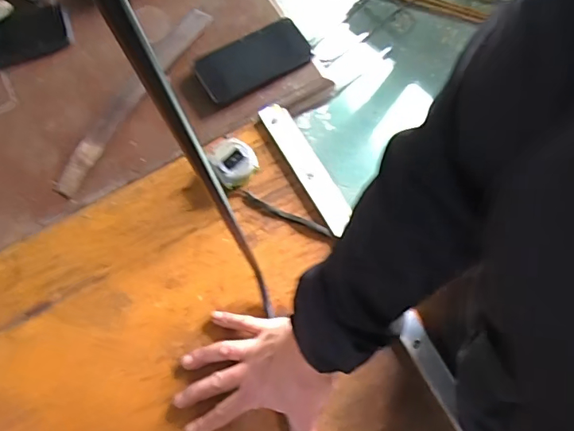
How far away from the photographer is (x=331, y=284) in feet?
1.352

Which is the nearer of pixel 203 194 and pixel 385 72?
pixel 203 194

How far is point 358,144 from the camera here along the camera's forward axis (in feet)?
5.169

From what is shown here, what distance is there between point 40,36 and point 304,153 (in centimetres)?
44.0

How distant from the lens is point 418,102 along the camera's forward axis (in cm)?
156.4

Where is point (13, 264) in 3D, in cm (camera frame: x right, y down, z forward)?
(-34.8, 6.2, 63.4)

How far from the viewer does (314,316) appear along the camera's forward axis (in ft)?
1.430

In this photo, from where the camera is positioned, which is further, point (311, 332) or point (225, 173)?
point (225, 173)

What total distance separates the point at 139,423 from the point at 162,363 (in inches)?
2.71

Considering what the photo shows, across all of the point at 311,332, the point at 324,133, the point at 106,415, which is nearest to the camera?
the point at 311,332

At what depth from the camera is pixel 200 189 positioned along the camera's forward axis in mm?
656

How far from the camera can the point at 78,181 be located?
66.3cm

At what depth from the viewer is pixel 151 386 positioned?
58.3 cm

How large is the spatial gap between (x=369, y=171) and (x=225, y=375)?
1009 millimetres

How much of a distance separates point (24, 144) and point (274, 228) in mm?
371

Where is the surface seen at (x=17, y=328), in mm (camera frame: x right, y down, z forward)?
(-328, 138, 607)

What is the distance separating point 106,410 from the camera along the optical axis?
0.575m

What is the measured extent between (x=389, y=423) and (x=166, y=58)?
56.5cm

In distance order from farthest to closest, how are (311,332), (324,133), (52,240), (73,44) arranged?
1. (324,133)
2. (73,44)
3. (52,240)
4. (311,332)

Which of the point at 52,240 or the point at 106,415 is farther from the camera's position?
the point at 52,240

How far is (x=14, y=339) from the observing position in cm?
60.3

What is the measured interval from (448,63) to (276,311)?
1.205 metres

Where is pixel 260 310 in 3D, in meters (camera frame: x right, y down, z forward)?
(-0.032, 0.116, 0.607)
